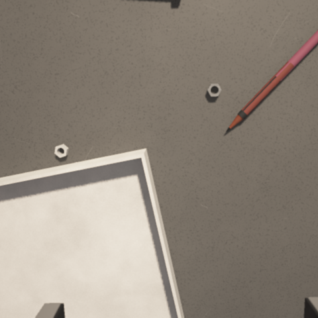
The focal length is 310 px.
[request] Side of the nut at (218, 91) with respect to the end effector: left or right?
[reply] right
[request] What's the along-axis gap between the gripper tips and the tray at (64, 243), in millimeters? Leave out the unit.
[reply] 160
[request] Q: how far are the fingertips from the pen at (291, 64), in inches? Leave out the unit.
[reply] 7.9
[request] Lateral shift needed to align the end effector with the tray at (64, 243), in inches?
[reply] 3.9 left
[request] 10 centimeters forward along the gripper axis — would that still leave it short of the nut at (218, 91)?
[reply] yes
